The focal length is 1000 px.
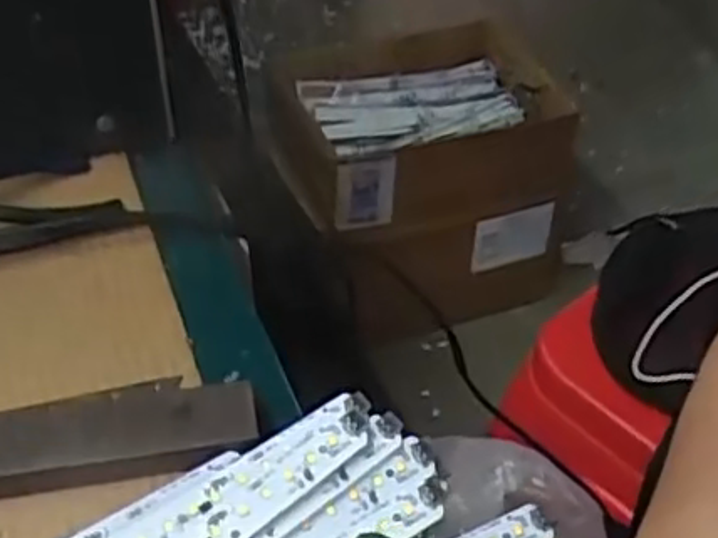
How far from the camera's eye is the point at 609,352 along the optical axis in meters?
0.776

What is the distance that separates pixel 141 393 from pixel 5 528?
0.231 ft

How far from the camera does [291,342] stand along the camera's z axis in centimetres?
133.3

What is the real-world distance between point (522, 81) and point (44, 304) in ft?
3.379

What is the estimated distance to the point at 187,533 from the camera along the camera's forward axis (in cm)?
34.6

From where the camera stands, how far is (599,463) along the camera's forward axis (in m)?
0.751

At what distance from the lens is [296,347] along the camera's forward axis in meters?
1.339

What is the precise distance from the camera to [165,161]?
0.524 metres

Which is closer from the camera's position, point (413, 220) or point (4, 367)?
point (4, 367)

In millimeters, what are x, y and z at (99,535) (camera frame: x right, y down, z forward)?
(-91, 94, 355)

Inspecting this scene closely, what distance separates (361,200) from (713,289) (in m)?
0.503

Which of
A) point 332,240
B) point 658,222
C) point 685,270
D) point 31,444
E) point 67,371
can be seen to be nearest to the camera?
point 31,444

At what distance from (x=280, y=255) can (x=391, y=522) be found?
2.847 ft

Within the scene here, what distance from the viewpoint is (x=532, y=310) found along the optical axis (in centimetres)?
146.4

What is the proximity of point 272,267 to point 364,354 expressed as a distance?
23.8cm

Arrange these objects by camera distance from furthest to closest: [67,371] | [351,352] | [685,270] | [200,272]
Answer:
[351,352] → [685,270] → [200,272] → [67,371]

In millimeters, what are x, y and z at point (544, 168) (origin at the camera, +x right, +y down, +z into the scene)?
(236, -128, 1263)

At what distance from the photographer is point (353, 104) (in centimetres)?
130.9

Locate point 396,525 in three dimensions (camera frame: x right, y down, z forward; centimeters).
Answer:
(1.3, 9.0, 34.7)

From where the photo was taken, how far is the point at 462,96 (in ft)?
4.379

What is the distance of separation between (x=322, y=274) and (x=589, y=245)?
481 mm

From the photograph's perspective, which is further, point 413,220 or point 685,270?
point 413,220

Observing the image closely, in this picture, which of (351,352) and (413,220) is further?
(351,352)
